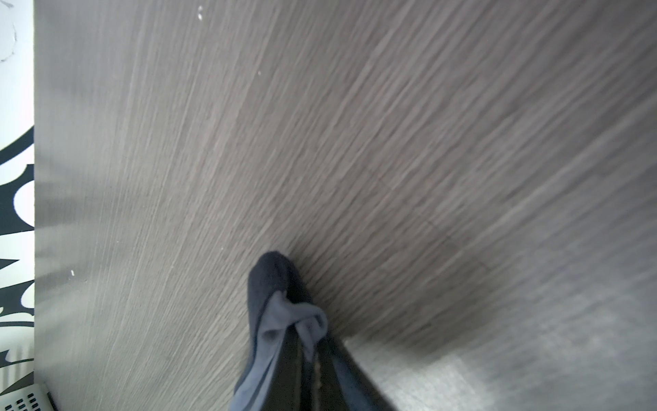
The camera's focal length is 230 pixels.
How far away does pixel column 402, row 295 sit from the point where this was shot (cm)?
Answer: 8.1 cm.
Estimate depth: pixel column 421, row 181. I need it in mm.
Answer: 72 mm.
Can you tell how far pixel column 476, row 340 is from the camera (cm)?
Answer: 7.2 cm.
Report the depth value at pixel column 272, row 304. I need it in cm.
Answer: 8.9 cm.
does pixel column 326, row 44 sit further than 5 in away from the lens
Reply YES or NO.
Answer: NO.
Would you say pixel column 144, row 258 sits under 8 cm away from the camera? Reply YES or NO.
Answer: NO.
